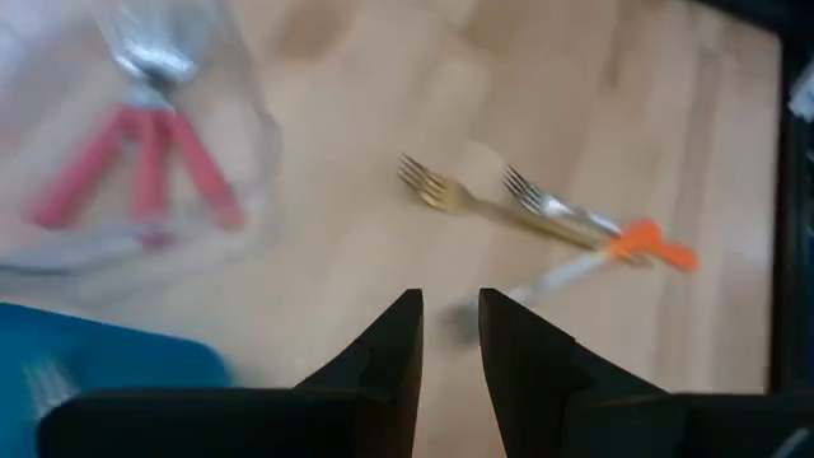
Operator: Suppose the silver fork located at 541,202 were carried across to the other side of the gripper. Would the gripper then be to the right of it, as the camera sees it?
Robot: Yes
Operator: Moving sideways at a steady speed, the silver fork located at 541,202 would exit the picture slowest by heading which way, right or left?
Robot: Left
